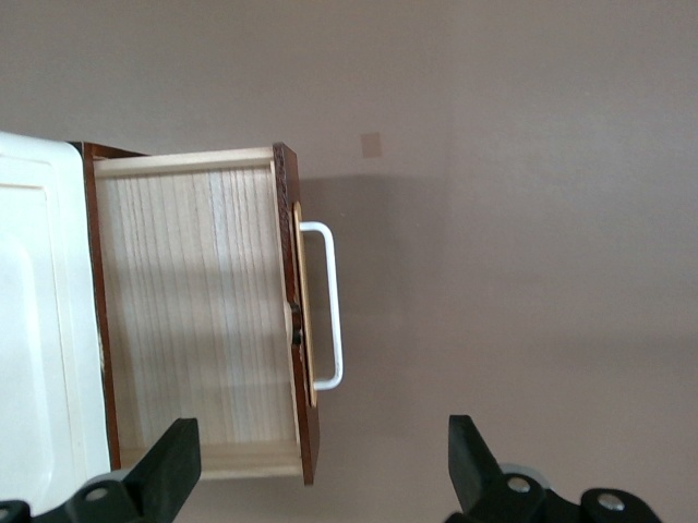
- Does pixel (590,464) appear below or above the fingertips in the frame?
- Pixel (590,464) appears below the fingertips in the frame.
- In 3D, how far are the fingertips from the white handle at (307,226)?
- 26.5cm from the fingertips.
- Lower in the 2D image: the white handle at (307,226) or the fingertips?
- In the 2D image, the fingertips appear lower than the white handle at (307,226).
